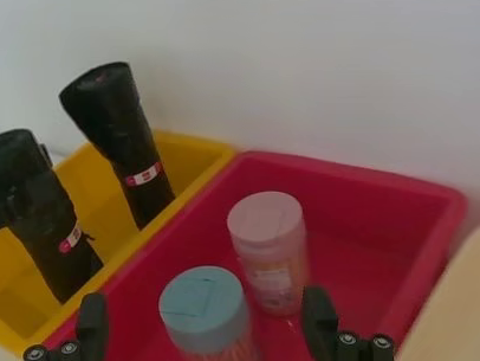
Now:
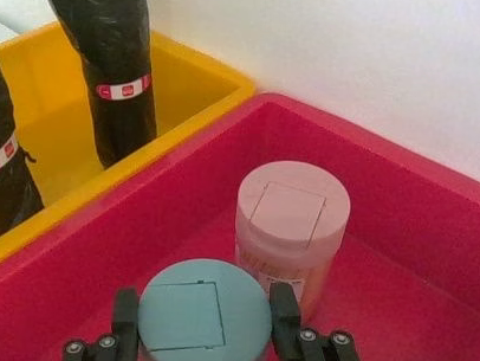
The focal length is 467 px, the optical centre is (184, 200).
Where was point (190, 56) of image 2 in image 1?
[186, 140]
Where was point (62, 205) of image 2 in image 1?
[114, 262]
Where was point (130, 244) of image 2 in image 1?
[169, 277]
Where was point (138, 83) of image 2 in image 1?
[152, 169]
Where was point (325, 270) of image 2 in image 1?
[299, 258]
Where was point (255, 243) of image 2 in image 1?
[243, 250]
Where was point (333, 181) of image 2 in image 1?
[286, 198]
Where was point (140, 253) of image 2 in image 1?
hidden
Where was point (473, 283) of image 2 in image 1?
[417, 245]
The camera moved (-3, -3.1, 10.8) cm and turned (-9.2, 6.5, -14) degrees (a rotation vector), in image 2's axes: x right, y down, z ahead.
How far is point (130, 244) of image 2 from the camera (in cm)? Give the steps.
Same point in image 1: (169, 277)
Lens distortion: small
Without the rotation = (169, 277) rotated by (9.2, -6.5, 14) degrees = (107, 190)
Parallax in y = 190 − 244 = -54 px
Pixels from centre = 190 − 200 = -10 px
Depth = (focal length × move down − pixels from centre × move ahead) / parallax = (467 × (-3.1) − (-10) × 10.8) / (-54) = (-1447.7 − (-108)) / (-54) = -1339.7 / (-54) = 24.8 cm
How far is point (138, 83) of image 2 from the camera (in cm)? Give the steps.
Same point in image 1: (152, 169)
Lens distortion: small
Without the rotation = (152, 169) rotated by (9.2, -6.5, 14) degrees = (115, 78)
Parallax in x = 115 − 138 = -23 px
Pixels from centre = 115 − 184 = -69 px
Depth = (focal length × move right − pixels from centre × move ahead) / parallax = (467 × (-3) − (-69) × 10.8) / (-23) = (-1401 − (-745.2)) / (-23) = -655.8 / (-23) = 28.5 cm
